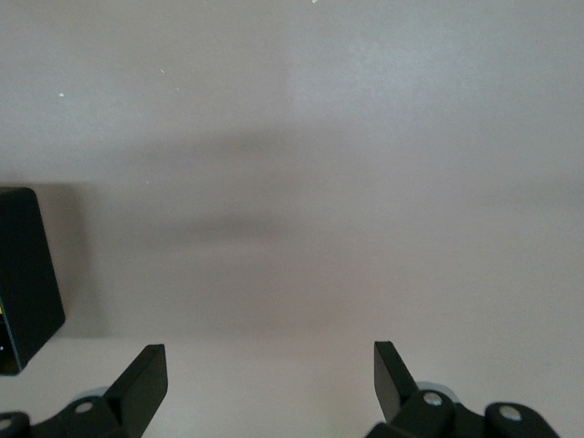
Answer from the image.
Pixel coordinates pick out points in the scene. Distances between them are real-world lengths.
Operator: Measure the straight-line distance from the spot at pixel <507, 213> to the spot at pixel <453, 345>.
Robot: The distance is about 20.8 centimeters.
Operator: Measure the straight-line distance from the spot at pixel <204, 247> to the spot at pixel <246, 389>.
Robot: The distance is about 25.1 centimeters.
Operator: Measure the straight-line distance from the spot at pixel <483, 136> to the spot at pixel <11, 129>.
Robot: The distance is about 60.6 centimeters.
